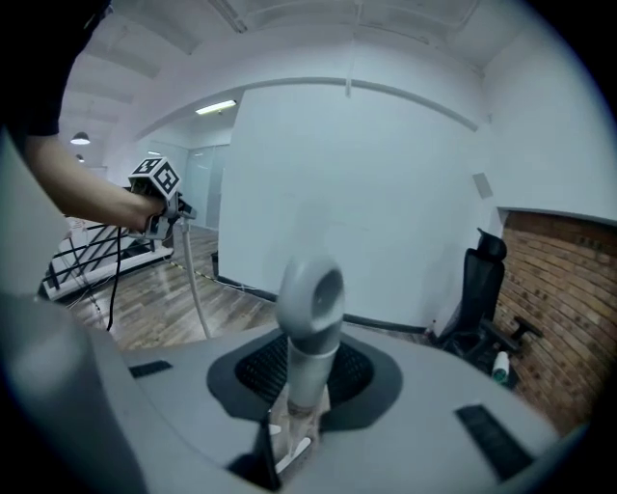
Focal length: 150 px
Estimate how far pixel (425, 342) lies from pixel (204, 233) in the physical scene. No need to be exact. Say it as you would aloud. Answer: four hundred fifty-two centimetres
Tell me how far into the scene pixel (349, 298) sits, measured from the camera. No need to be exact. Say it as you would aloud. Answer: one hundred twenty-five centimetres
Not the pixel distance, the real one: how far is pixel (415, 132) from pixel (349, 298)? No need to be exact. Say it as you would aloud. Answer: one hundred fifty-three centimetres
